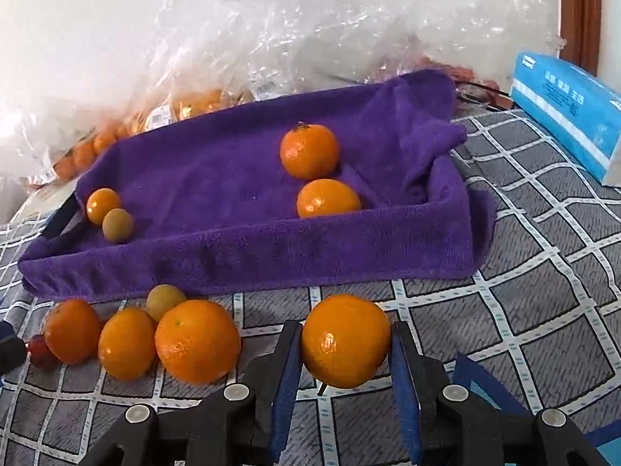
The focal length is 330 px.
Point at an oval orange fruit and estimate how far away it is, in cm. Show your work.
Pixel: (308, 148)
Edge pixels: (279, 150), (339, 154)
Size in the image = sqrt((339 - 279)^2 + (154 - 150)^2) = 60 px
True size: about 4.3 cm
Distance from the camera = focal length * true size / size in the image = 330 * 4.3 / 60 = 23.6 cm
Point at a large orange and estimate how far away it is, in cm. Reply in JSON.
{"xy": [198, 342], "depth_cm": 12.5}
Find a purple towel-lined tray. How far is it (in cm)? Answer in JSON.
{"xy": [206, 189], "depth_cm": 25.0}
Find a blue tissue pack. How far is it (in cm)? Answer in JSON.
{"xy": [612, 138], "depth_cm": 16.9}
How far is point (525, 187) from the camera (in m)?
0.206
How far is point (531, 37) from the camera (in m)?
0.316
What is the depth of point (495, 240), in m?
0.170
